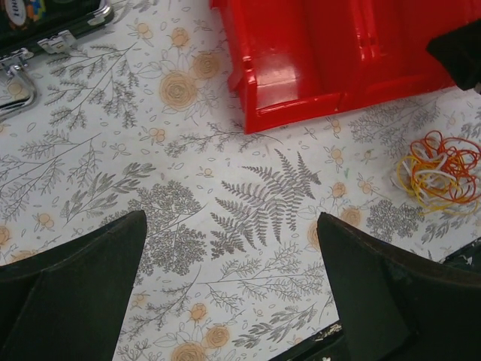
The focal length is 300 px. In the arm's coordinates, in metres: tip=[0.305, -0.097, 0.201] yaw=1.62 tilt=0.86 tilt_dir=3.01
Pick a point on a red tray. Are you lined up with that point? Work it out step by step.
Red tray: pixel (311, 58)
Where the gripper would land if lowered straight down: (199, 193)
Gap right in the picture ≈ 0.128 m
Gap up in the picture ≈ 0.156 m
Picture right, in the arm's axes = (cos(yaw), sin(yaw)) = (cos(1.62), sin(1.62)) = (-0.049, 0.999)
Picture up, in the arm's axes = (-sin(yaw), cos(yaw)) = (-0.999, -0.049)
Move = gap right × picture right + gap up × picture up = 0.128 × (-0.049, 0.999) + 0.156 × (-0.999, -0.049) = (-0.162, 0.120) m
Goal = tip + move = (0.305, -0.097) + (-0.162, 0.120) = (0.143, 0.023) m
Length of the move = √((-0.162)² + 0.120²) = 0.202 m
Lined up (within 0.02 m)? 0.202 ≥ 0.02, so no
